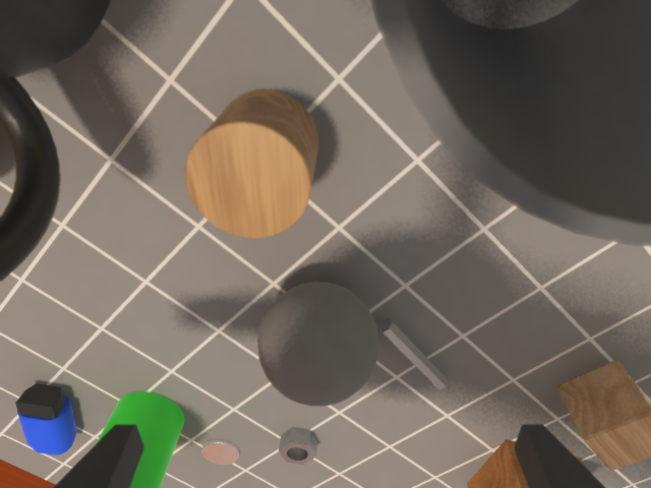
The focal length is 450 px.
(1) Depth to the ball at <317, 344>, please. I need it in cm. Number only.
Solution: 13.8
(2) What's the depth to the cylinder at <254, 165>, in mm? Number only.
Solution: 112
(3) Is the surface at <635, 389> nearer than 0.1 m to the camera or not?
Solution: No.
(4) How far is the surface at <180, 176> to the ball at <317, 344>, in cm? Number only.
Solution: 7.2
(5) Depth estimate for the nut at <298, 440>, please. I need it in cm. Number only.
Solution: 21.4
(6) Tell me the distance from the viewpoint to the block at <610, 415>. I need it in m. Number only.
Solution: 0.172
